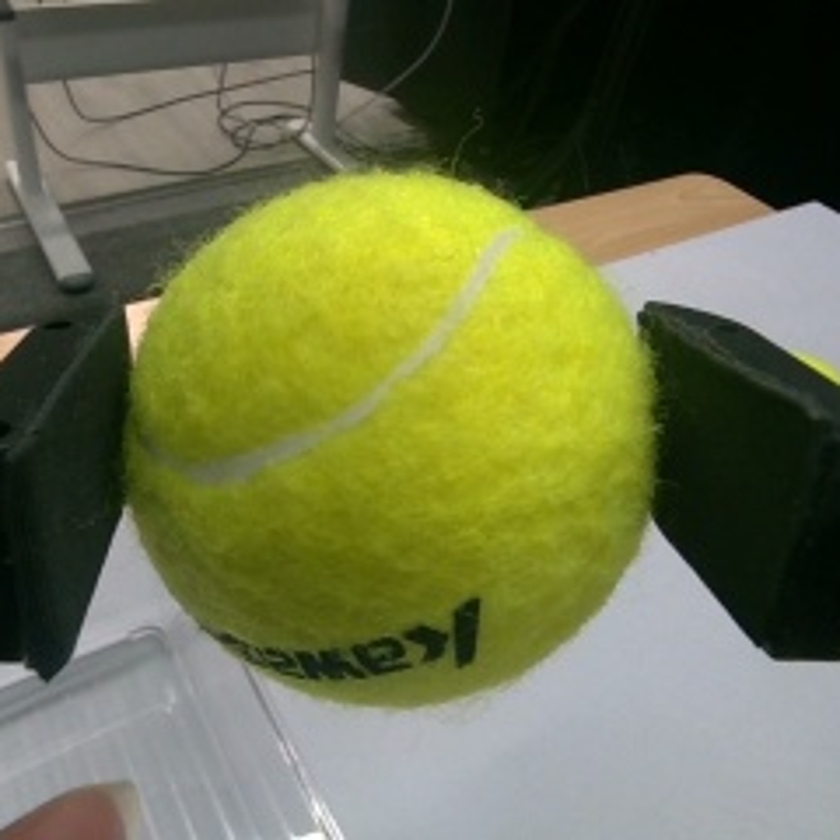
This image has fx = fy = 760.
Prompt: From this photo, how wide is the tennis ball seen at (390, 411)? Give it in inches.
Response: 2.6 inches

